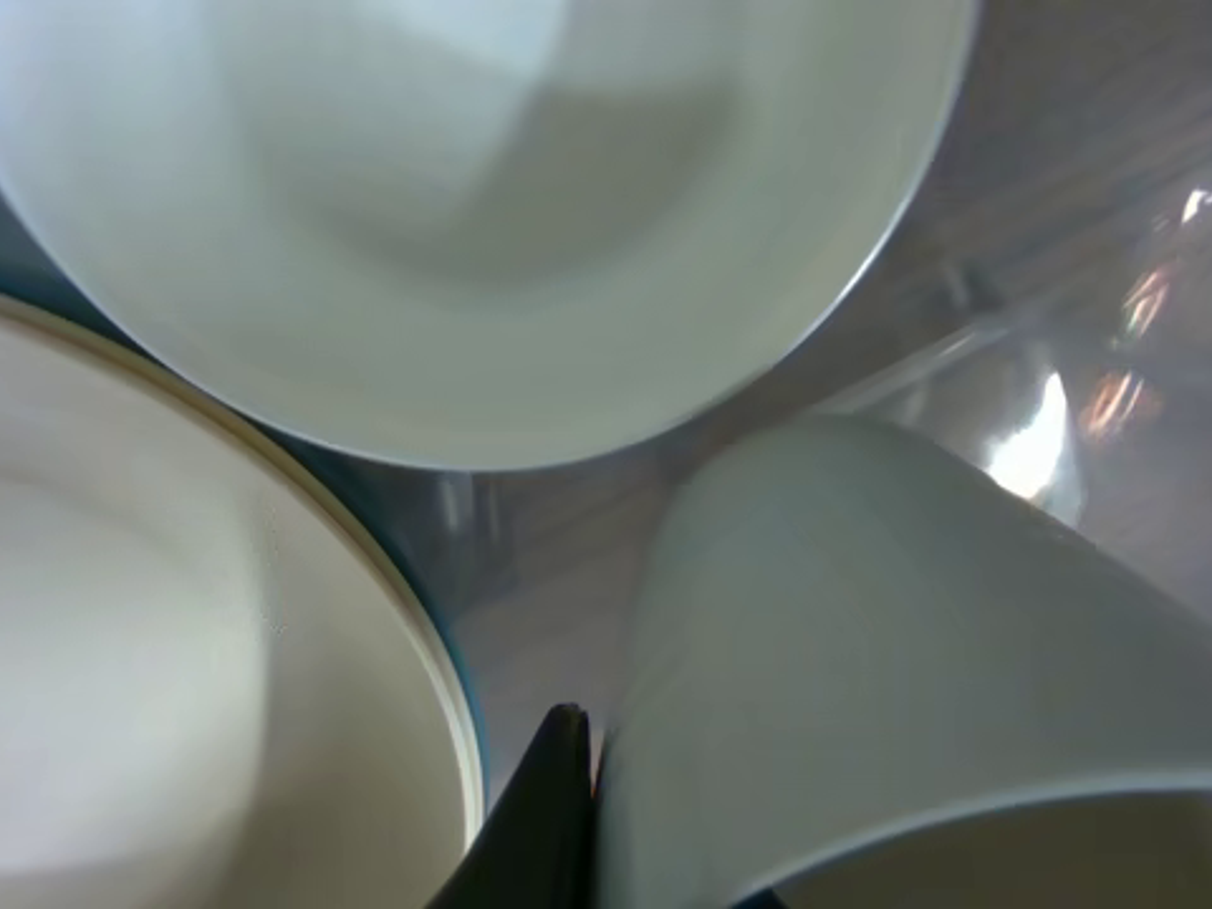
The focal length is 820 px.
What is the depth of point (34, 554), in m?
0.157
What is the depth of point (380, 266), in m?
0.137
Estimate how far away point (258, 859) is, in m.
0.188
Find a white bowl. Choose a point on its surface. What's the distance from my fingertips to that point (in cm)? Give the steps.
Where the fingertips would meet: pixel (607, 746), depth ≈ 9.5 cm
White bowl: pixel (468, 225), depth ≈ 14.2 cm
Forward = object depth − fingertip depth = 14.2 − 9.5 = 4.7 cm
Right of the fingertips ≈ -2.5 cm
Down from the fingertips ≈ -7.4 cm
Distance = √(forward² + right² + down²) = √(4.7² + (-2.5)² + (-7.4)²) = 9.1 cm
